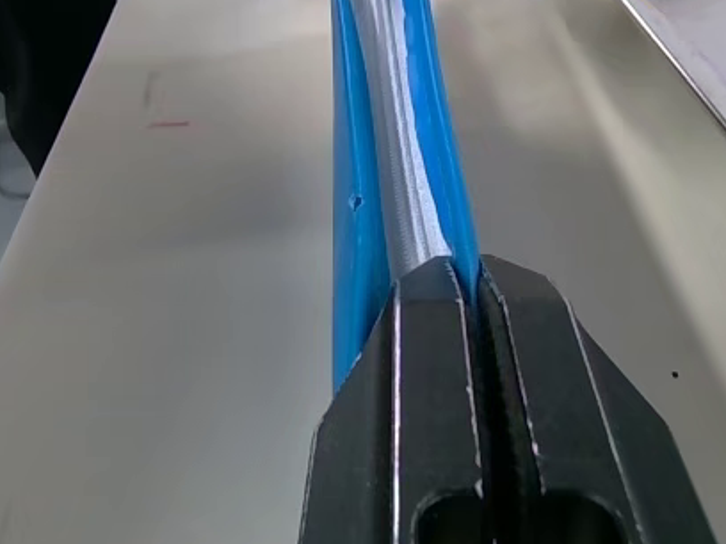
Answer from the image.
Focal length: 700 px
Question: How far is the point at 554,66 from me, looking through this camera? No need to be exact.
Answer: around 0.26 meters

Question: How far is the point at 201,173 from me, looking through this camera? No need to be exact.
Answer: around 0.25 meters

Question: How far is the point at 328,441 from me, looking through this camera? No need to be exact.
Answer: around 0.06 meters

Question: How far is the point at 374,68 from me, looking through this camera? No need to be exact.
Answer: around 0.15 meters

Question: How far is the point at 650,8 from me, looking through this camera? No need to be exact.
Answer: around 0.24 meters

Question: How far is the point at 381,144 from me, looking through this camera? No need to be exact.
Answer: around 0.13 meters

